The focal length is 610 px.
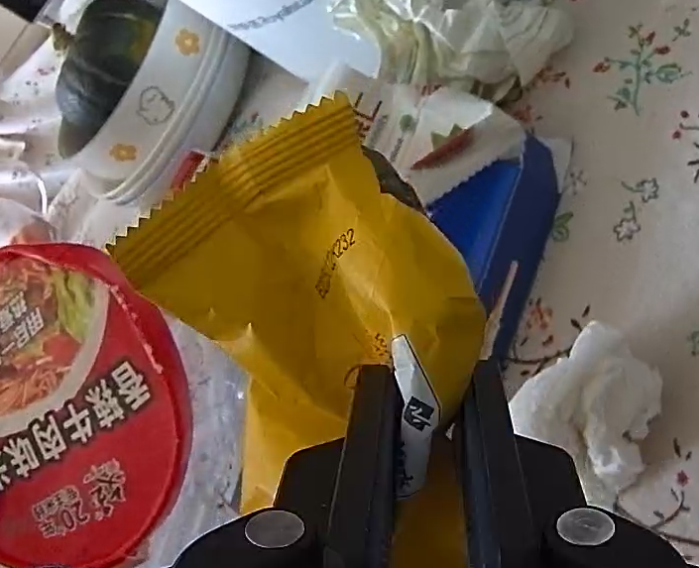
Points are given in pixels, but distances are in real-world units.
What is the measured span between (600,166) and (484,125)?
0.148ft

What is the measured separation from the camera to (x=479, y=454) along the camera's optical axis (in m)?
0.087

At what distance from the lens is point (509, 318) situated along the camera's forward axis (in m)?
0.247

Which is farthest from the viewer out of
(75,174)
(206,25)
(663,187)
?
(75,174)

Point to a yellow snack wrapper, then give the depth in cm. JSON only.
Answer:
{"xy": [318, 270], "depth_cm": 11.6}

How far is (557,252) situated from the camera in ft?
0.817

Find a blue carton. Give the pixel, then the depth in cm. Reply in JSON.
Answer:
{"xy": [507, 232], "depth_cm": 24.3}

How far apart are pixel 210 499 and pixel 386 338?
0.886ft

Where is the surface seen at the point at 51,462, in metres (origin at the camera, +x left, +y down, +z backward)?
(0.103, 0.063, -0.229)

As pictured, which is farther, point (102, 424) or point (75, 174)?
point (75, 174)

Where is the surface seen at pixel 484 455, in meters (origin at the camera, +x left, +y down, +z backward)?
(-0.016, 0.021, -0.085)

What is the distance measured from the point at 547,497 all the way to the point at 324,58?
0.966 feet

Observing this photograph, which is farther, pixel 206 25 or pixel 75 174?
pixel 75 174

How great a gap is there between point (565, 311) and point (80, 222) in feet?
1.645

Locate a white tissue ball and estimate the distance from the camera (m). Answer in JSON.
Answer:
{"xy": [600, 409], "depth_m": 0.187}

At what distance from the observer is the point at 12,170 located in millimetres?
688

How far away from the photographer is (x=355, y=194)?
0.374 ft

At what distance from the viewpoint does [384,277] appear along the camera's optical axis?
10.5 centimetres

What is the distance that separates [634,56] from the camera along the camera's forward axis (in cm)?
25.2

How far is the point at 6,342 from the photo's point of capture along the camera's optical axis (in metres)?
0.239
